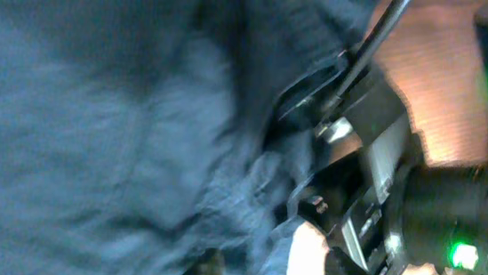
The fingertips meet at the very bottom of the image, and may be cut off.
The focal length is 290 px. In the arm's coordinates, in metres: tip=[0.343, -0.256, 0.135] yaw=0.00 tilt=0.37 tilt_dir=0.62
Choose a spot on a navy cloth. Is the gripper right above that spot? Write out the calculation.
Navy cloth: pixel (142, 177)
Spot straight below the gripper: (219, 160)
Offset right in the picture ≈ -0.057 m
Offset up in the picture ≈ -0.009 m
Picture right, in the arm's axes = (cos(yaw), sin(yaw)) = (cos(0.00), sin(0.00)) = (1.000, 0.000)
Picture up, in the arm's axes = (-sin(yaw), cos(yaw)) = (0.000, 1.000)
Move = offset right × picture right + offset up × picture up = -0.057 × (1.000, 0.000) + (-0.009) × (0.000, 1.000) = (-0.057, -0.009) m
Target = tip + move = (0.343, -0.256) + (-0.057, -0.009) = (0.286, -0.265) m
Distance to move = √((-0.057)² + (-0.009)²) = 0.058 m
Lined up (within 0.02 m)? 0.058 ≥ 0.02, so no
